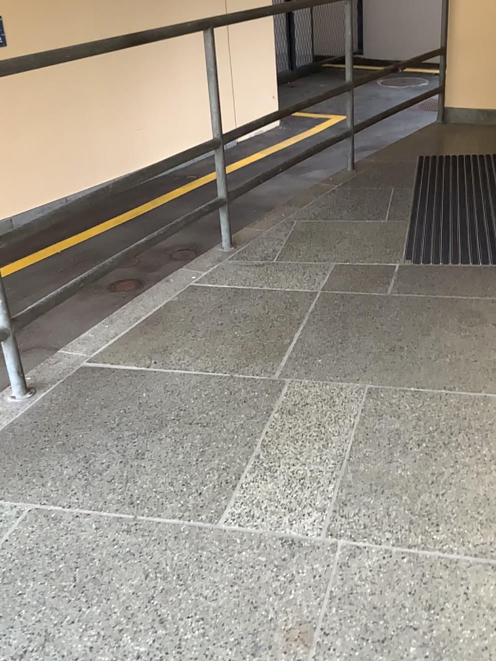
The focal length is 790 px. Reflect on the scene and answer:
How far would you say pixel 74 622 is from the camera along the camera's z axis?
159 centimetres

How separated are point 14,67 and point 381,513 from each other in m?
1.55

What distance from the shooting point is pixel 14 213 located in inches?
92.4

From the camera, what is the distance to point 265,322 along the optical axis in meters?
2.79

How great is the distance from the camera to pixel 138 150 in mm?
2833

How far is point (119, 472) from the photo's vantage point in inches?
80.7

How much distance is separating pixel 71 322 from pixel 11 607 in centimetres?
109

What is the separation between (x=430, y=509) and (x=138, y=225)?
1.55m

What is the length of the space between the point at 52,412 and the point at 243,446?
1.97ft

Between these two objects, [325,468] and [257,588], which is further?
[325,468]

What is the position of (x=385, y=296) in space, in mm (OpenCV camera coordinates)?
(510, -127, 2921)

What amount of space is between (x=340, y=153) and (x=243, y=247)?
4.45 feet

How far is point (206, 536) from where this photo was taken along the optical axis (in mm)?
1802

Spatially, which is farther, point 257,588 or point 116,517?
point 116,517

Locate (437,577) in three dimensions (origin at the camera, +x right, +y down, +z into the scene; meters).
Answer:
(0.39, 0.51, 1.62)

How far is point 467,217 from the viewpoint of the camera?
3643mm

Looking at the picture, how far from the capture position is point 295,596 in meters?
1.61

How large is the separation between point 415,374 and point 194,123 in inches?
55.6

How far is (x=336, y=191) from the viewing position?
4.13 m

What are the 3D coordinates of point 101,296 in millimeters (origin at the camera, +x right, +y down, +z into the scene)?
(-493, -115, 2702)
